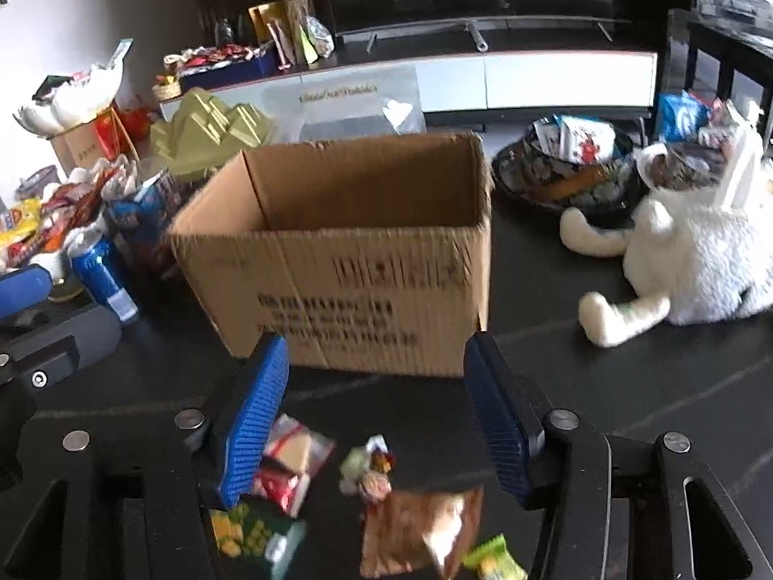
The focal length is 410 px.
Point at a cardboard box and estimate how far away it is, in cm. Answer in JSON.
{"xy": [353, 248], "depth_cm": 24.6}
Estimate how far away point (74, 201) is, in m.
0.486
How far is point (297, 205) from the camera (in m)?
0.416
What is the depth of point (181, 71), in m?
1.394
